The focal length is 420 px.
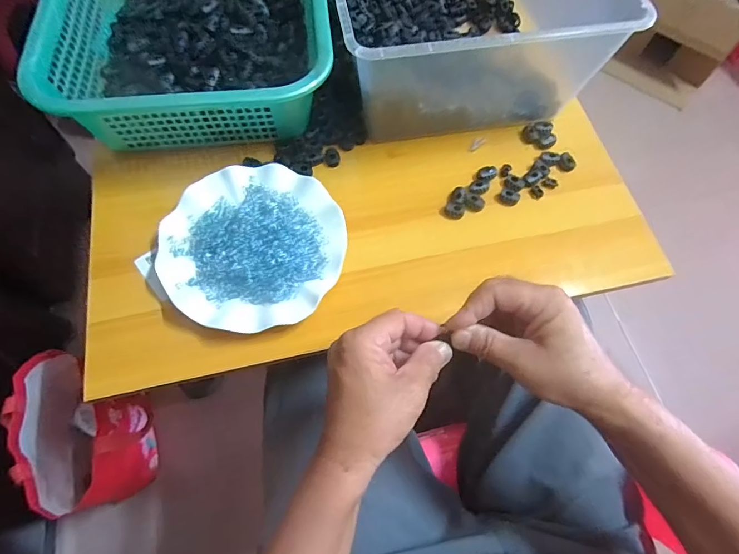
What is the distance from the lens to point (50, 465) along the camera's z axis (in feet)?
2.187

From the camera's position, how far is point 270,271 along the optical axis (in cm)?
40.6

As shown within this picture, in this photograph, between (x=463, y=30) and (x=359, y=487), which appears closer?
(x=359, y=487)

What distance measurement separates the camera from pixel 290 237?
419 mm

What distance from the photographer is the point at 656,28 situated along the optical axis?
1.147 metres

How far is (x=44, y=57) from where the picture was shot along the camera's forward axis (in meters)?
0.424

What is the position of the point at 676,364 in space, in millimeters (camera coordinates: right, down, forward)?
(1059, 301, 1452)

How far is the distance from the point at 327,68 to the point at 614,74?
1.228 m

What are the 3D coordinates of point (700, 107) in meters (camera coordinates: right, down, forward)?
(0.959, -0.492, 1.217)

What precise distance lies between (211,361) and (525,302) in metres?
0.296

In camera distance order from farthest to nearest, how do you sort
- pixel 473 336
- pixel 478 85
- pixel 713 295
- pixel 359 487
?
1. pixel 713 295
2. pixel 478 85
3. pixel 473 336
4. pixel 359 487

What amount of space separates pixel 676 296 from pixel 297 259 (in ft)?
4.932

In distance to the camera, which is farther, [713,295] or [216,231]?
[713,295]

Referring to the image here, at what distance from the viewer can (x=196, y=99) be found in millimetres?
420

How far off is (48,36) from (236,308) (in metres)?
0.346

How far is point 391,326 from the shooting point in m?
0.316

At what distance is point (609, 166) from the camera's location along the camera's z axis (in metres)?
0.493

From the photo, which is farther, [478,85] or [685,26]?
[685,26]

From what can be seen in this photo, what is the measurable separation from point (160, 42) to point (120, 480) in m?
0.652

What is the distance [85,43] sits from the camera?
1.600 feet

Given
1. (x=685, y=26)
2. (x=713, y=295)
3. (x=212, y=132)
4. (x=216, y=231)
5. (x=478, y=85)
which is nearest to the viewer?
(x=216, y=231)

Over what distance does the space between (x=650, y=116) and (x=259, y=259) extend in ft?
4.545

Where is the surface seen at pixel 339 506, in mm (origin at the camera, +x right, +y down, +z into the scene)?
(-20, 148, 271)
